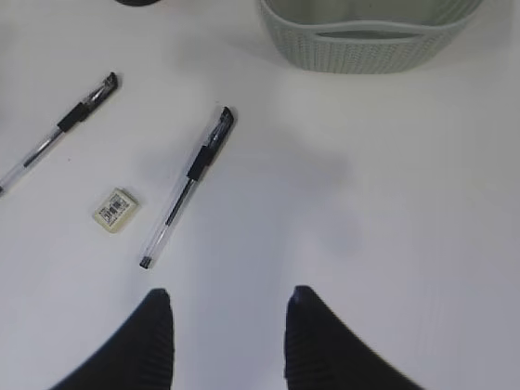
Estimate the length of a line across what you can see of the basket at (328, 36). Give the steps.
Physical span: about 12.2 cm
Edge pixels: (271, 36), (454, 36)
Span in pixels = 454 - 271 = 183 px
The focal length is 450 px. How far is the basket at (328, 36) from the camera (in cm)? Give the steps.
Depth = focal length * physical span / span in pixels = 450 * 12.2 / 183 = 30.0 cm
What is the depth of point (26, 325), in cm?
38.1
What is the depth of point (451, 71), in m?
0.369
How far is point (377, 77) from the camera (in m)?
0.376
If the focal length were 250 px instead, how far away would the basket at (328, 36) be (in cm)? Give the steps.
Depth = focal length * physical span / span in pixels = 250 * 12.2 / 183 = 16.7 cm
